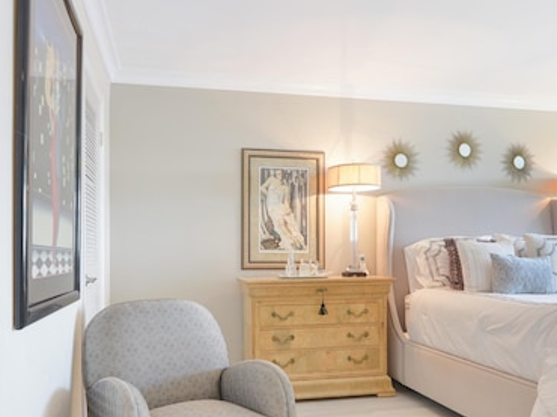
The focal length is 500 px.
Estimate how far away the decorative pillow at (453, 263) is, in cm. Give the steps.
Edge pixels: (451, 237), (457, 289)
Actual span ≈ 39.2 cm
Apparent span = sqrt((457 - 451)^2 + (289 - 237)^2) = 52 px
Distance from the camera = focal length * actual span / apparent span = 500 * 39.2 / 52 = 376.9 cm
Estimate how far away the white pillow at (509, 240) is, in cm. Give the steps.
Edge pixels: (493, 234), (522, 255)
Actual span ≈ 28.1 cm
Apparent span = sqrt((522 - 493)^2 + (255 - 234)^2) = 36 px
Distance from the camera = focal length * actual span / apparent span = 500 * 28.1 / 36 = 390.3 cm
